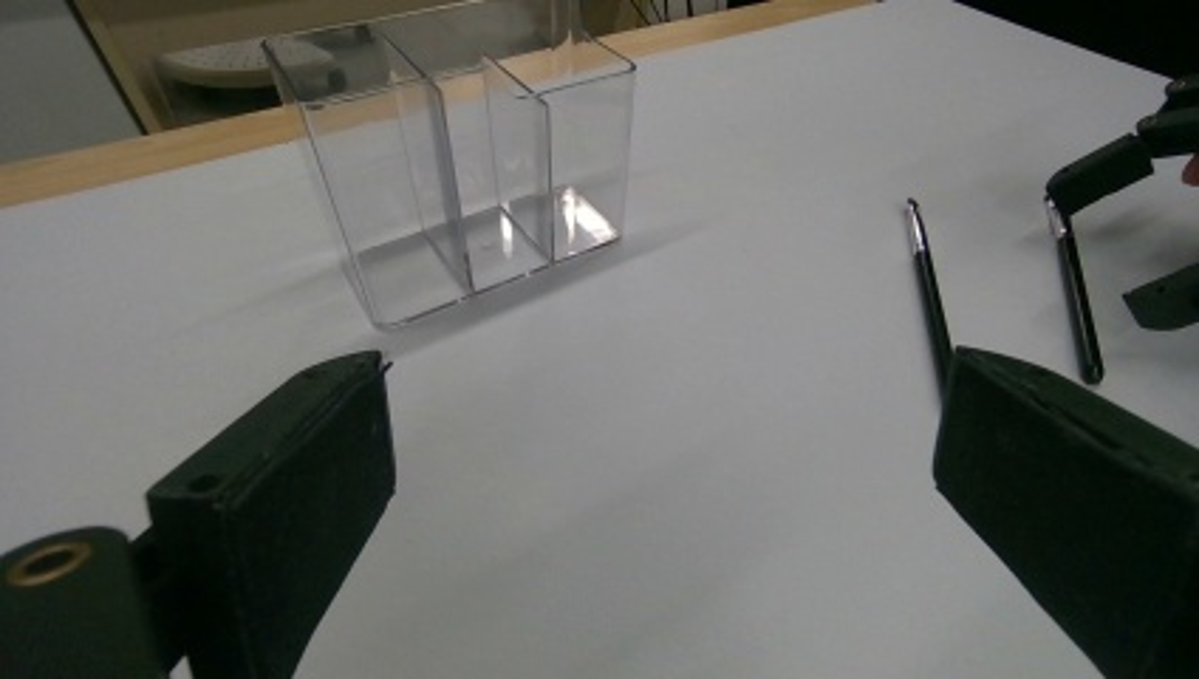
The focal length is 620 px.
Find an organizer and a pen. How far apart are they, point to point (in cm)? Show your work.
Organizer: pixel (465, 108), depth ≈ 21.5 cm
Pen: pixel (1059, 222), depth ≈ 31.9 cm
Gap across the image ≈ 28.8 cm
Depth gap = 31.9 - 21.5 = 10.4 cm
Straight-line distance = √(gap across the image² + depth gap²) = √(28.8² + 10.4²) = 30.6 cm
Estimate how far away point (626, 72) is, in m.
0.24
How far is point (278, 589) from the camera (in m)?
0.07
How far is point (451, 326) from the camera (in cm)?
26.2
